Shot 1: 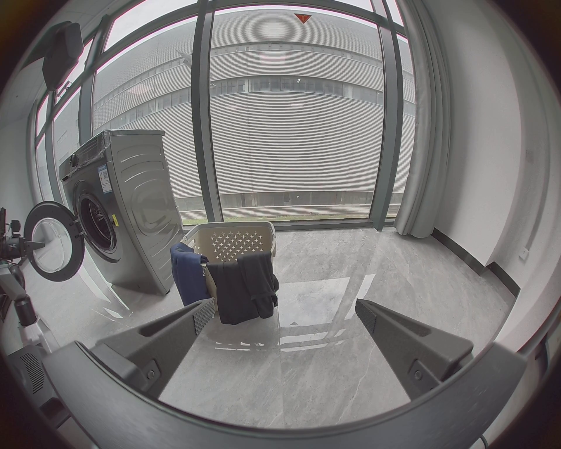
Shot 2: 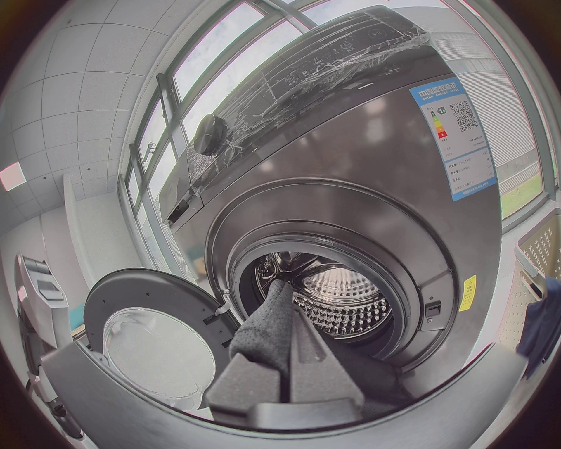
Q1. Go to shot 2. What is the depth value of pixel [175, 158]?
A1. 1245 mm.

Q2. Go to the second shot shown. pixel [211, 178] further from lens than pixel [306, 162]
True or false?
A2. True.

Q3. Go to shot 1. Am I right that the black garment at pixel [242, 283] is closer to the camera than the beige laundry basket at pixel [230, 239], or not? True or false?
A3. True.

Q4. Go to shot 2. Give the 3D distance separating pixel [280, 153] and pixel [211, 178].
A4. 118 mm.

